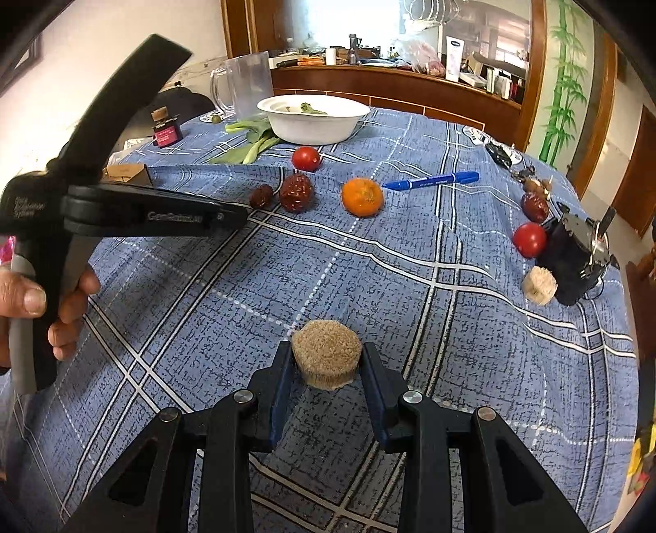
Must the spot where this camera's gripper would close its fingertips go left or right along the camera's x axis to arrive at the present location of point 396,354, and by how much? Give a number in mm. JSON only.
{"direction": "right", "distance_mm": 37}

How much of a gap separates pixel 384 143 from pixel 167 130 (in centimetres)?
42.7

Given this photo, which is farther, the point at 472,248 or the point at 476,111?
the point at 476,111

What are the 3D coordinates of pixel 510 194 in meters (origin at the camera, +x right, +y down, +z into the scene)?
(0.219, -0.104, 0.222)

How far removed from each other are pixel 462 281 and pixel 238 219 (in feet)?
0.549

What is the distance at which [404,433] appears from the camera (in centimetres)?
6.4

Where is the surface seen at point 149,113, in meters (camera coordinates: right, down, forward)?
(-0.880, -0.857, 0.821)

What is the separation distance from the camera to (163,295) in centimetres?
15.8

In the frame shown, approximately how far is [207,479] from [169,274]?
0.554 feet

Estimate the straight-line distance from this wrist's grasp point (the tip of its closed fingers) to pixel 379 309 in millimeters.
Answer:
41

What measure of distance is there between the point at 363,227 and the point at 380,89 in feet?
2.567

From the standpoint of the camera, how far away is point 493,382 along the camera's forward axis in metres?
0.106

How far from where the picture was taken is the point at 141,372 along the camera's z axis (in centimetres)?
12.1

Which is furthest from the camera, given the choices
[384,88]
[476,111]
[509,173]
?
[384,88]

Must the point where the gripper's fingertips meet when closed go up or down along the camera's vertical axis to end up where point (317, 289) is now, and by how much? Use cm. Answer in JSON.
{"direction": "up", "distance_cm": 3.3}

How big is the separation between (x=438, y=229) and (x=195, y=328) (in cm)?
18.2

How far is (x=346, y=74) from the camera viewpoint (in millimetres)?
672

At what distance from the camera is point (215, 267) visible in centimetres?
17.2

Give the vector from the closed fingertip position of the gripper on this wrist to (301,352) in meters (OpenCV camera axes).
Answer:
(-0.011, -0.006, -0.023)

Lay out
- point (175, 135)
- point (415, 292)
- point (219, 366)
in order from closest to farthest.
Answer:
point (219, 366) < point (415, 292) < point (175, 135)

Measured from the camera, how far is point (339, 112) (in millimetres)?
309

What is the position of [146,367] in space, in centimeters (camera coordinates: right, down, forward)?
(-11.1, 5.3, 12.3)

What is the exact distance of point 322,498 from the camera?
0.082 meters

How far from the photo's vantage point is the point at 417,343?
12.9 centimetres

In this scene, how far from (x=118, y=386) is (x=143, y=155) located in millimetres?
498

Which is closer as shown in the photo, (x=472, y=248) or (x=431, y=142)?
(x=472, y=248)
